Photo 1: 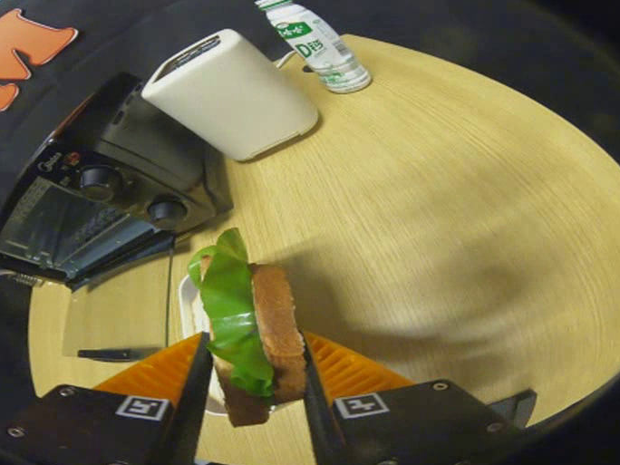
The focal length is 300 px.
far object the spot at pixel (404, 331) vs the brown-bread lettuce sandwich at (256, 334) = The spot at pixel (404, 331).
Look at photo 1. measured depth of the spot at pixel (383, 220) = 24.8 centimetres.
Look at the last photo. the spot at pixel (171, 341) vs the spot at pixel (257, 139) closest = The spot at pixel (171, 341).
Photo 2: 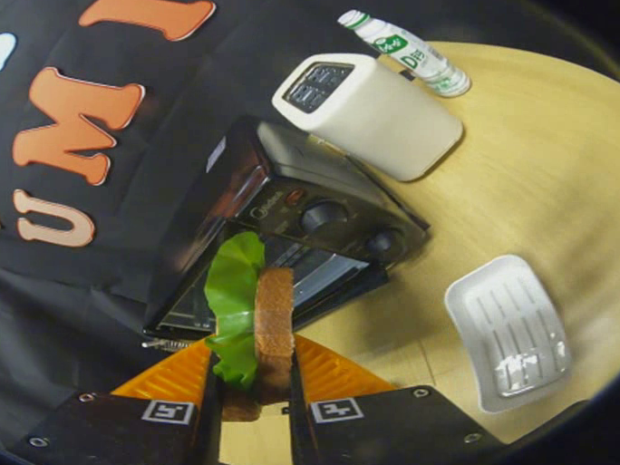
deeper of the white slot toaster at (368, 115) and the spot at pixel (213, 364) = The white slot toaster at (368, 115).
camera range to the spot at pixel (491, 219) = 25.1 centimetres.
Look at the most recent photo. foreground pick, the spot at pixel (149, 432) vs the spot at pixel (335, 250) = The spot at pixel (149, 432).
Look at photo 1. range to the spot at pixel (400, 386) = 9.1 centimetres.
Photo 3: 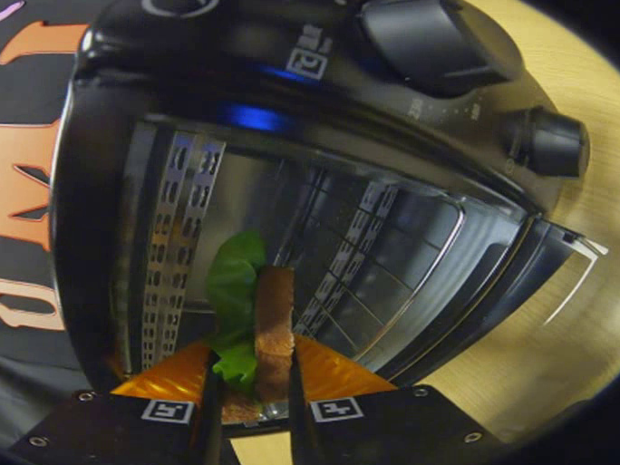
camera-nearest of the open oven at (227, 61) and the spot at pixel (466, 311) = The open oven at (227, 61).
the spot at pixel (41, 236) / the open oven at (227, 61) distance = 62.1 centimetres.
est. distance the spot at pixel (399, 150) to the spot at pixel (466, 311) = 11.5 centimetres.
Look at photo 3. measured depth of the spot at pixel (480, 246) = 12.8 centimetres.
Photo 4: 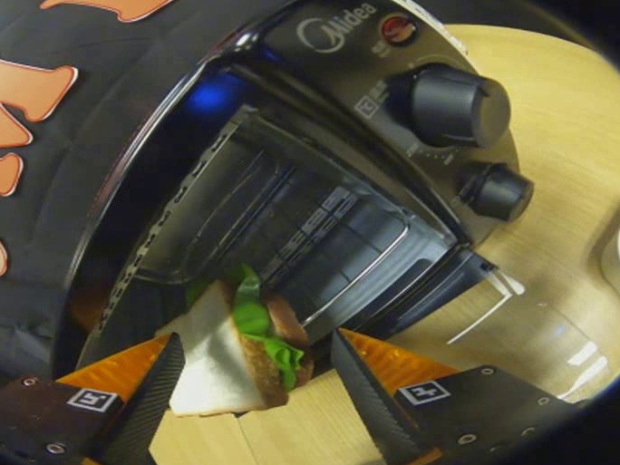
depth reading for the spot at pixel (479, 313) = 16.2 centimetres.
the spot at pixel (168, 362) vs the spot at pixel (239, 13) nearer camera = The spot at pixel (168, 362).
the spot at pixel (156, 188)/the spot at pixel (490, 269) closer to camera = The spot at pixel (156, 188).
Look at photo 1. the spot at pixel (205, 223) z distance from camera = 34.5 centimetres.
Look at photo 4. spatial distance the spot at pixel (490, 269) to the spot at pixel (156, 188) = 18.5 centimetres.
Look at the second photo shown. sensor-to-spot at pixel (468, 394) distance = 18.6 centimetres.
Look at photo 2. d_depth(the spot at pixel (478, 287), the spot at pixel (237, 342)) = 9.3 centimetres.
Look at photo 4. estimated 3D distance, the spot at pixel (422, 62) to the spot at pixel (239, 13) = 52.5 centimetres.
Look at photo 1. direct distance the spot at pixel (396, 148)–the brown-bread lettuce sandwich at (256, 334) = 24.4 centimetres.
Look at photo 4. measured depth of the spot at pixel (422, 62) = 7.3 centimetres.
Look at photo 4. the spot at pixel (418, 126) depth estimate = 8.4 centimetres.
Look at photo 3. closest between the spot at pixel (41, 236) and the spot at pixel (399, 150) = The spot at pixel (399, 150).
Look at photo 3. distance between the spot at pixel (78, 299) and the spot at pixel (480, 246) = 16.2 centimetres.
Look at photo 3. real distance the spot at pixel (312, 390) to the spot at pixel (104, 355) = 7.7 centimetres.
